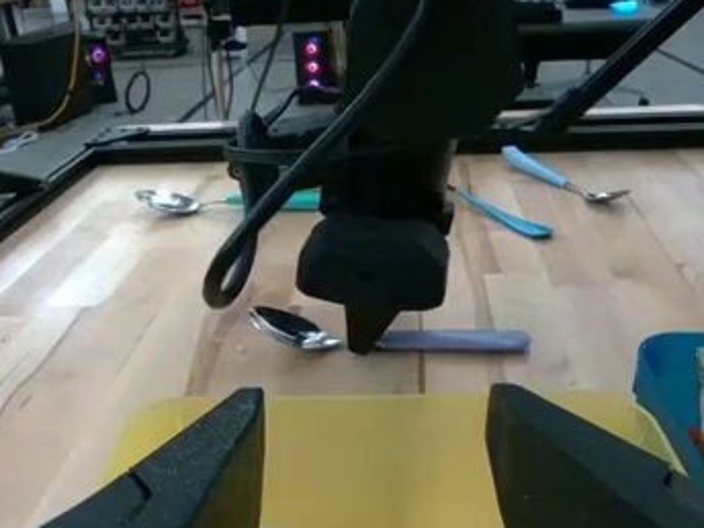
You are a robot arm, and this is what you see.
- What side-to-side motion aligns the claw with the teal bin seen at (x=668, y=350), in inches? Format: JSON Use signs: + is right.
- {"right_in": 5.1}
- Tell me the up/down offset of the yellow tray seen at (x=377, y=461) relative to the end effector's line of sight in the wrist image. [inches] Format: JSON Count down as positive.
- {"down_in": 3.9}
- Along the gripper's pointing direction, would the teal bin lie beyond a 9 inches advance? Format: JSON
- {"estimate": false}
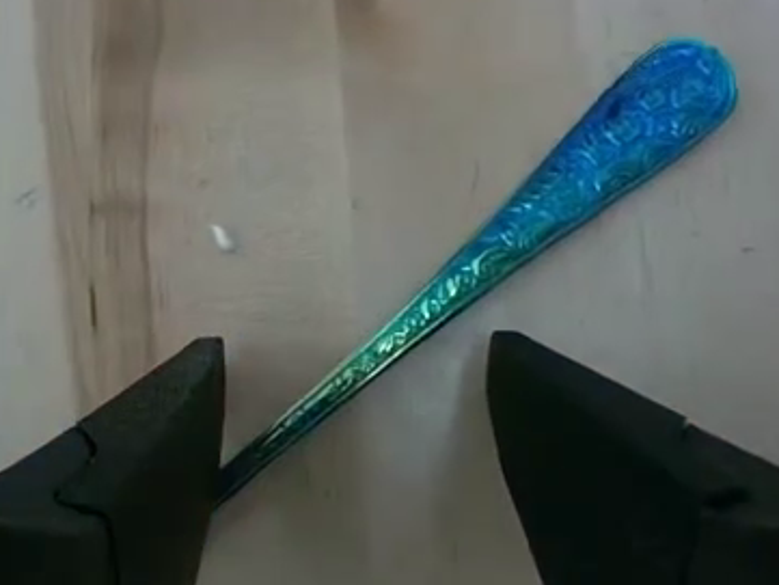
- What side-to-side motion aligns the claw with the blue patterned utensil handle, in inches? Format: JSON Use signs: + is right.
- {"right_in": 2.0}
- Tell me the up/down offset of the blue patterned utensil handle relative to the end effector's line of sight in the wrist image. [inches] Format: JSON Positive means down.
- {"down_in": -1.5}
